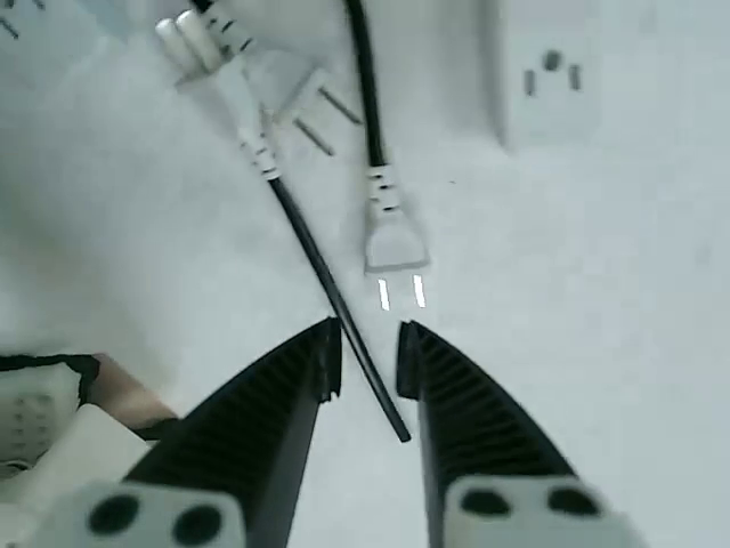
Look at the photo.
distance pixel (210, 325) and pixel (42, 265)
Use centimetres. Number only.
6.5
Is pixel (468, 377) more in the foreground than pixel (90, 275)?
Yes
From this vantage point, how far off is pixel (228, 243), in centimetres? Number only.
18.6
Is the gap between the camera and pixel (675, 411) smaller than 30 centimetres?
Yes
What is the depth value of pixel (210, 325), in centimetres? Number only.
20.0
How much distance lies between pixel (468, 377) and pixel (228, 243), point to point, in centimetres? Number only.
11.0
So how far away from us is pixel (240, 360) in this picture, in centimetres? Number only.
20.6
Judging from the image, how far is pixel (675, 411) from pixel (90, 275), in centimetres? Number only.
23.3
